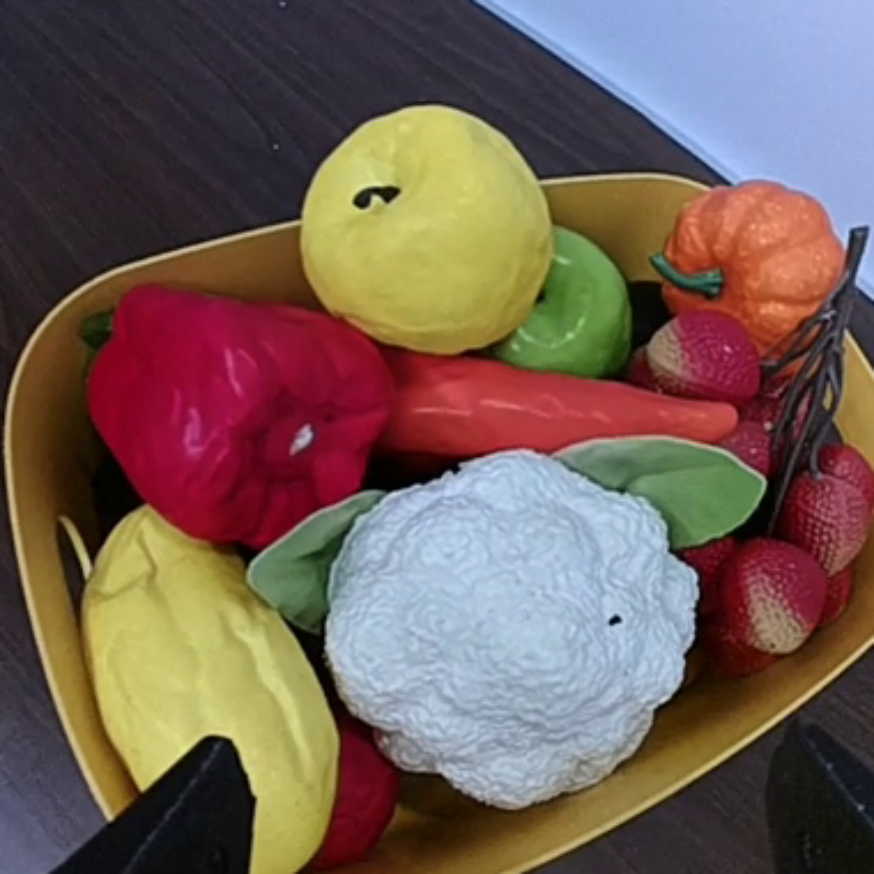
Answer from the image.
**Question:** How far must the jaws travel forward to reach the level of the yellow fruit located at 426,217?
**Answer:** About 143 mm along the axis.

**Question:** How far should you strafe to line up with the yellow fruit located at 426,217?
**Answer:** Something like 22 mm to the left.

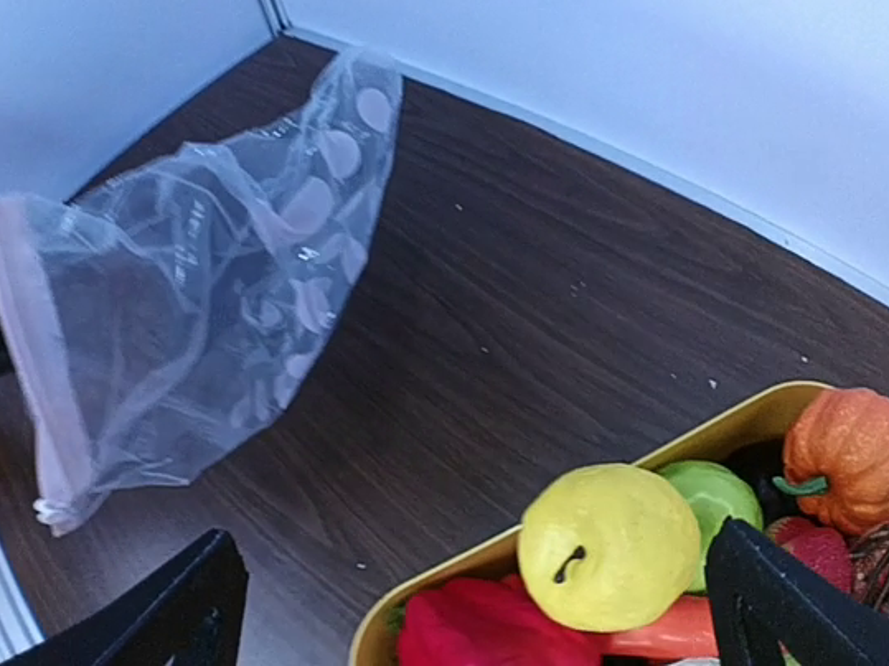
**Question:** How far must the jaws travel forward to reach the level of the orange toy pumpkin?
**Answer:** About 97 mm along the axis.

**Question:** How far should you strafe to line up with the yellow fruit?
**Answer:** Something like 52 mm to the right.

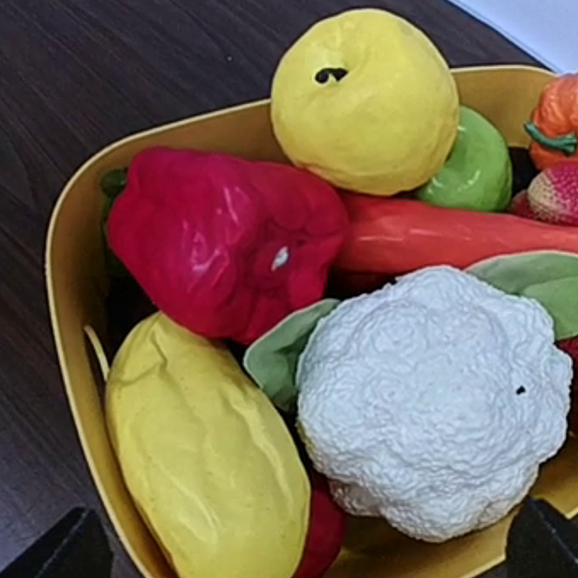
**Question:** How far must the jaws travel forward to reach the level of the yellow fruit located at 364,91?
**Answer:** About 142 mm along the axis.

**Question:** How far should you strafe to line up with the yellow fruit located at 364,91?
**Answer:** Something like 20 mm to the right.

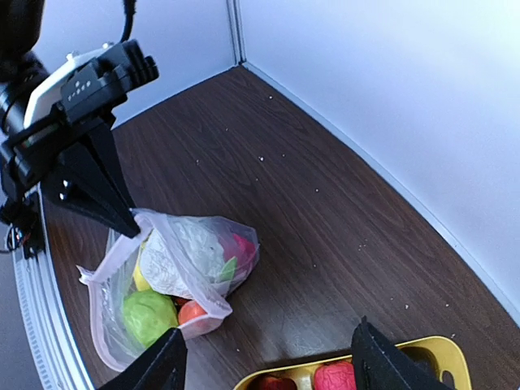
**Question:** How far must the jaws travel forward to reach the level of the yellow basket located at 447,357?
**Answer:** About 100 mm along the axis.

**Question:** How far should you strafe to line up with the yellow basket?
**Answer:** Something like 251 mm to the right.

